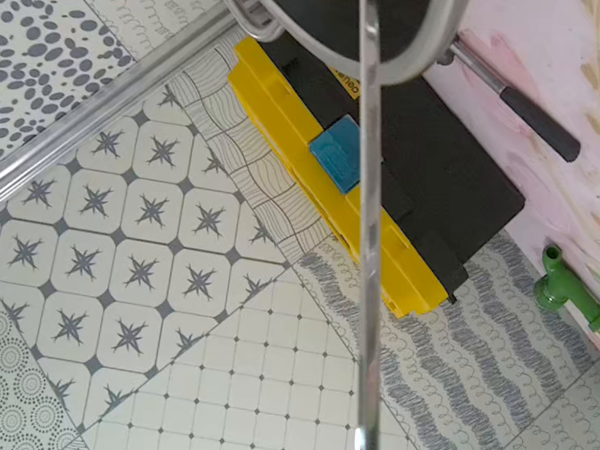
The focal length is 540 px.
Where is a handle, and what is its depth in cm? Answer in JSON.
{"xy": [521, 105], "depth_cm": 45.8}
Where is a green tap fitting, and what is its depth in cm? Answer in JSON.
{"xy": [559, 286], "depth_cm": 60.8}
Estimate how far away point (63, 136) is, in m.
0.750
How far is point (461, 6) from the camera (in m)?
0.112
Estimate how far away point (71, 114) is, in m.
0.760
